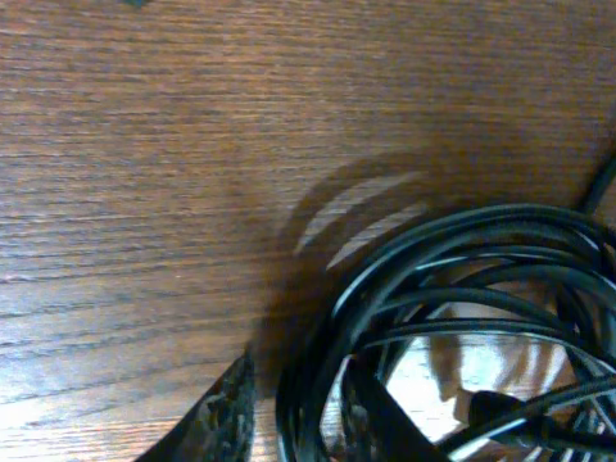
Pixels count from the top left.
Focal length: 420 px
Q1. How much distance separates the camera from the point at (420,196)?
A1. Somewhere near 3.7 inches.

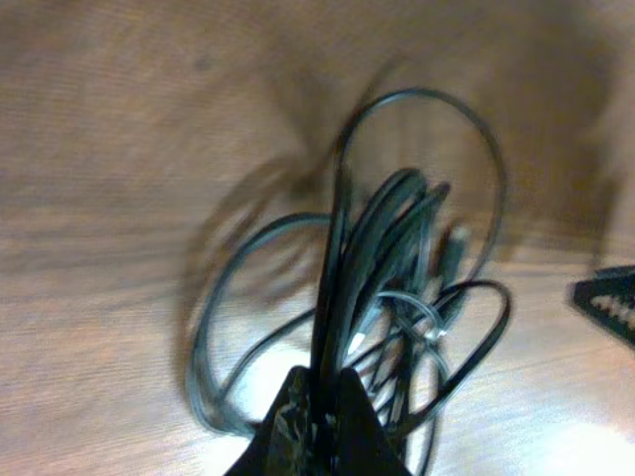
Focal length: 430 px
Q2. How much distance separates the camera from the point at (25,173)?
A2. Somewhere near 5.2 inches.

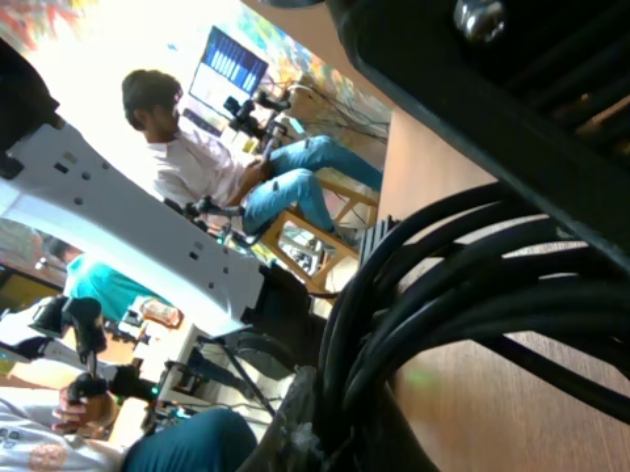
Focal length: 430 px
Q3. How much distance separates the camera from the point at (152,315)?
A3. Somewhere near 67.2 inches.

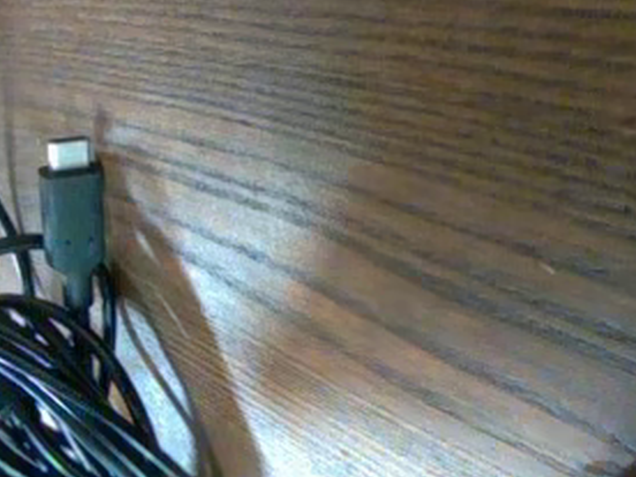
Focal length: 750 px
Q4. How much distance separates the camera from the point at (466,153)?
A4. Somewhere near 3.4 inches.

